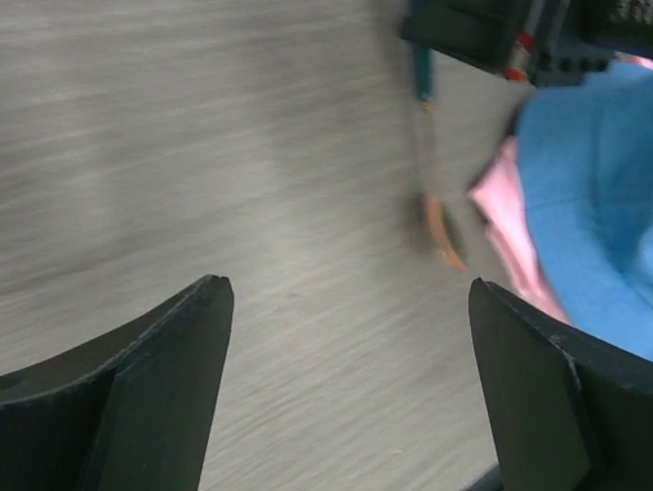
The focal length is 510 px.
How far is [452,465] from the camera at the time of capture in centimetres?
34.1

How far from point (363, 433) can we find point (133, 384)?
0.24 meters

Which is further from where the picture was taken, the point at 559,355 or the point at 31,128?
the point at 31,128

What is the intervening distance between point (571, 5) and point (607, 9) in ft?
0.04

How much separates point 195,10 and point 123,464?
21.7 centimetres

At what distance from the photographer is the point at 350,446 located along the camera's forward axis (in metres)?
0.30

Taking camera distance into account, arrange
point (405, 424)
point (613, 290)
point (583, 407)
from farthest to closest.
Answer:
point (613, 290)
point (405, 424)
point (583, 407)

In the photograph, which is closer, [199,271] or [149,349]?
[149,349]

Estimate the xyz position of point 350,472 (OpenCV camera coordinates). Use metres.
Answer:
(0.014, 0.132, 0.299)

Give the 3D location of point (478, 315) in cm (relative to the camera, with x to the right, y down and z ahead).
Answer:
(4.2, 1.9, 13.7)

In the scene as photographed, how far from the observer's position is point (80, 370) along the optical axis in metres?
0.08

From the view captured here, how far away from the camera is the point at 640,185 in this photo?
0.975 feet

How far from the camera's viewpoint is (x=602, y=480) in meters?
0.07

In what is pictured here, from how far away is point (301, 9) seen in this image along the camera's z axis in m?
0.27

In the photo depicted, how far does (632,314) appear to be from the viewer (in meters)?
0.34

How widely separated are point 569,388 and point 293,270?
0.666 feet

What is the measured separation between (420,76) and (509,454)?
24.1 centimetres

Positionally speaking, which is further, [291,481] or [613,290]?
[613,290]

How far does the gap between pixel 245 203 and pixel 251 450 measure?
0.13m

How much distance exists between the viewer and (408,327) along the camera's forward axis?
0.32 m

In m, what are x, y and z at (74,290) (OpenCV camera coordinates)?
(-0.107, 0.019, 0.223)

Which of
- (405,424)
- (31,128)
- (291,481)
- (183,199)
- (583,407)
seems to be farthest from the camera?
(405,424)

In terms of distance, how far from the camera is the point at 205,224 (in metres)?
0.25
